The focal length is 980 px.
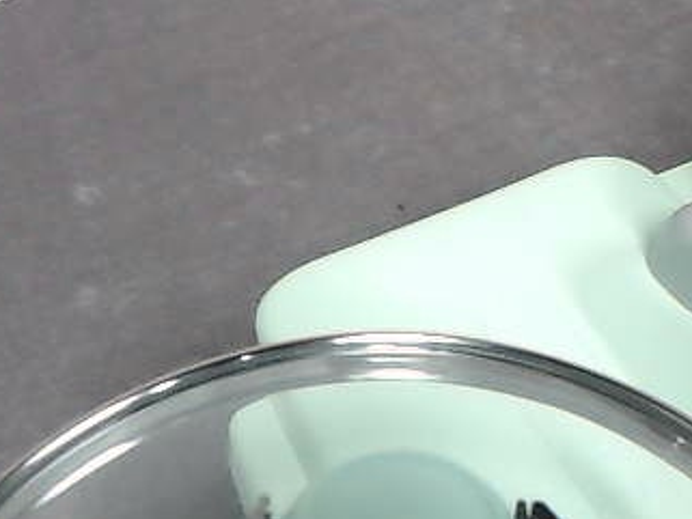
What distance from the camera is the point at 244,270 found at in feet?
1.563

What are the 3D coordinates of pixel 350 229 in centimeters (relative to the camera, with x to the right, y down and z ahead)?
(0.2, -1.5, 48.7)

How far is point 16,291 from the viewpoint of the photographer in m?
0.483

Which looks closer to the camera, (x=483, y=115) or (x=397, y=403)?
(x=397, y=403)

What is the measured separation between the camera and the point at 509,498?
173 mm

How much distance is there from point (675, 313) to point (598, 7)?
1.019ft

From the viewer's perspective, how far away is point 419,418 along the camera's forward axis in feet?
0.610

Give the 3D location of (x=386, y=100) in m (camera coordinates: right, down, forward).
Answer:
(0.023, -0.088, 0.547)

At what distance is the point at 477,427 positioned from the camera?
183 millimetres

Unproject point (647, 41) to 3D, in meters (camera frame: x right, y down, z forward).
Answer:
(0.171, -0.124, 0.556)

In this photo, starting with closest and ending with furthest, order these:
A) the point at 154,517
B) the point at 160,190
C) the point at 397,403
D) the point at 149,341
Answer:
the point at 154,517
the point at 397,403
the point at 149,341
the point at 160,190

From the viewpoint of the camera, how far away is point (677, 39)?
0.555 meters

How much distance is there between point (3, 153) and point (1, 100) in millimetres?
48

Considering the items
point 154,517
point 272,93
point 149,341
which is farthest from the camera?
point 272,93

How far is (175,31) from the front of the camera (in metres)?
0.609

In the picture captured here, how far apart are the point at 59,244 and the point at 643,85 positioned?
320 mm

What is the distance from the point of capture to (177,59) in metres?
0.591

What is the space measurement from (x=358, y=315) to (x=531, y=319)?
0.194ft

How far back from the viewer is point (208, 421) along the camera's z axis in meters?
0.180

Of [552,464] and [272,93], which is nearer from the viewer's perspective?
[552,464]

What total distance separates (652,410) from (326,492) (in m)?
0.086

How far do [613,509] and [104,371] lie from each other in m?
0.317
